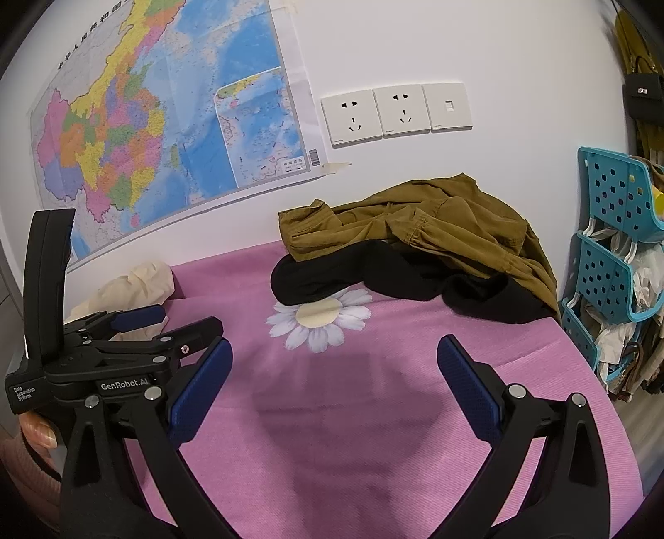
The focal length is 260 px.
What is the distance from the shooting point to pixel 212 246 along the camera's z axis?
0.437 m

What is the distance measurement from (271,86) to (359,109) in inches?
5.60

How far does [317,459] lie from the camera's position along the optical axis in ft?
0.539

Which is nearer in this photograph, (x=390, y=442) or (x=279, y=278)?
(x=390, y=442)

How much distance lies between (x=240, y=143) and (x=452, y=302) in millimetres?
378

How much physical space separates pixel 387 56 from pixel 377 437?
48.5cm

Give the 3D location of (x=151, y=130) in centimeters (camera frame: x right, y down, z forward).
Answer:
(-33.5, -25.1, 32.3)

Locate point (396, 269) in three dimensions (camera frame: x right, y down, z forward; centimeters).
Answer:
(7.0, 0.1, 29.0)

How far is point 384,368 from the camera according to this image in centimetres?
23.0

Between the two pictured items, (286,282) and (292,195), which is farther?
(292,195)

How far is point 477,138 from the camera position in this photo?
34.3 cm

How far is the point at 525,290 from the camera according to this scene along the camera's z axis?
0.200 m

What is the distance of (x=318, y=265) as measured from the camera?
0.323 m

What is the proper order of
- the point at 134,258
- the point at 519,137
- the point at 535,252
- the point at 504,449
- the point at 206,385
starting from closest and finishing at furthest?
the point at 504,449 < the point at 206,385 < the point at 535,252 < the point at 519,137 < the point at 134,258

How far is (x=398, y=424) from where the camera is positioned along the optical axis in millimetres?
179

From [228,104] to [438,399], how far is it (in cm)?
47.5

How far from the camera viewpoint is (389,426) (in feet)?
0.589

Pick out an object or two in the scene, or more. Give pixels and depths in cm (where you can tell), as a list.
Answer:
- tiered teal basket rack (610, 232)
- map (145, 125): 31.5 cm
